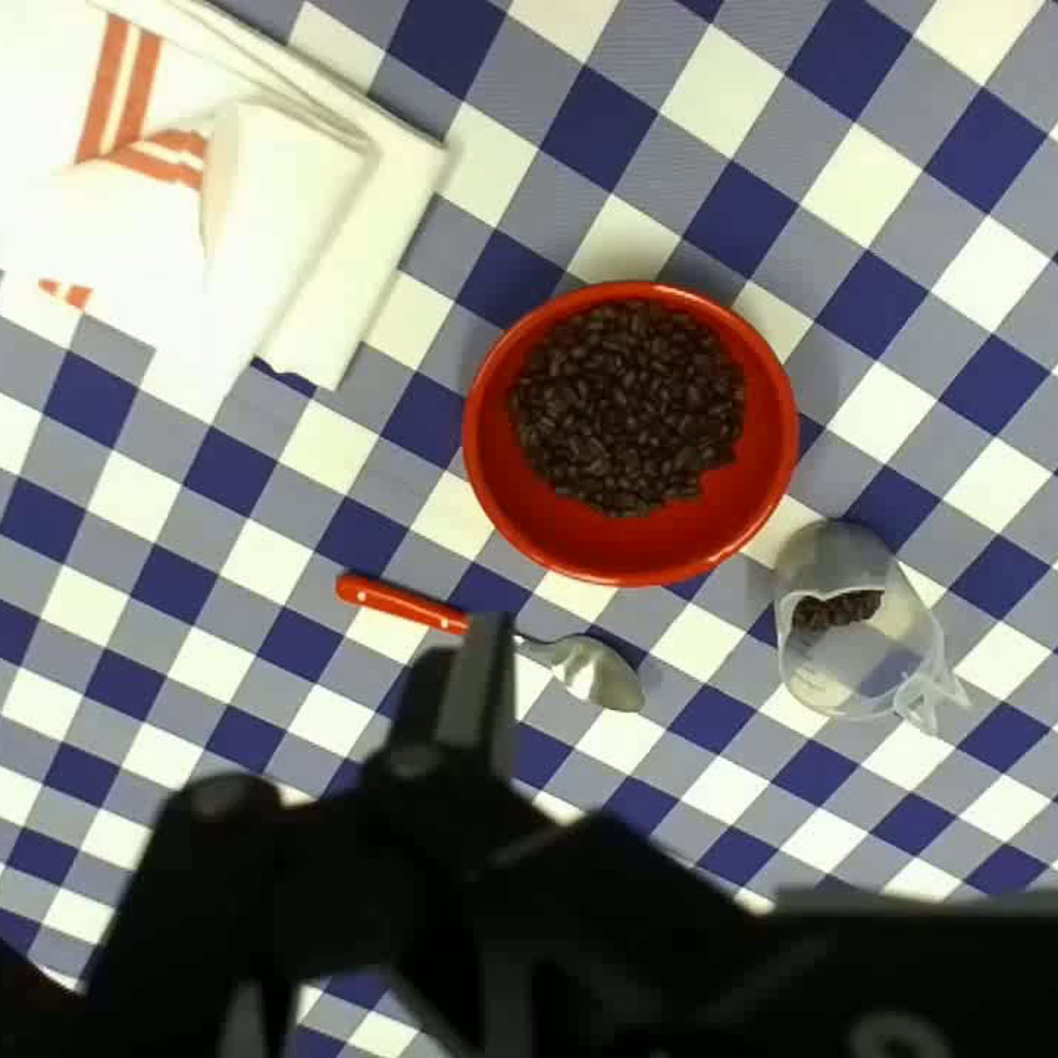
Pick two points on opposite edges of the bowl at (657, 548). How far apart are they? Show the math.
True span: about 16.4 cm
Edge pixels: (463, 434), (797, 434)
Apparent span = 797 - 463 = 334 px
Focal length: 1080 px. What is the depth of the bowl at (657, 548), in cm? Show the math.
Distance = focal length * true span / apparent span = 1080 * 16.4 / 334 = 53.0 cm
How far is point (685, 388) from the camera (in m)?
0.55
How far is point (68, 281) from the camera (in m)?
0.52
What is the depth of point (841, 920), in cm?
9.8
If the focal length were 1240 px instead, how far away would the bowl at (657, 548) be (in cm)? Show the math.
Distance = focal length * true span / apparent span = 1240 * 16.4 / 334 = 60.9 cm
